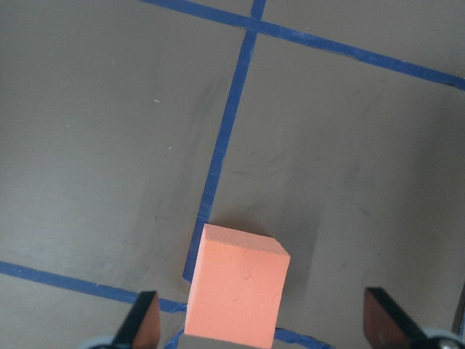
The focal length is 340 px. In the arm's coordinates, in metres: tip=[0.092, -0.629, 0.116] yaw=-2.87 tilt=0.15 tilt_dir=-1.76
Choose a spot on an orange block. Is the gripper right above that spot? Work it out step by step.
Orange block: pixel (241, 265)
Spot straight below the gripper: (247, 267)
Error right in the picture ≈ -0.005 m
Error up in the picture ≈ 0.001 m
Picture right, in the arm's axes = (cos(yaw), sin(yaw)) = (cos(-2.87), sin(-2.87)) = (-0.963, -0.268)
Picture up, in the arm's axes = (-sin(yaw), cos(yaw)) = (0.268, -0.963)
Move = error right * picture right + error up * picture up = -0.005 * (-0.963, -0.268) + 0.001 * (0.268, -0.963) = (0.005, 0.000) m
Target = tip + move = (0.092, -0.629) + (0.005, 0.000) = (0.097, -0.629) m
Distance to move = sqrt(0.005^2 + 0.000^2) = 0.005 m
Lined up (within 0.02 m)? 0.005 < 0.02, so yes
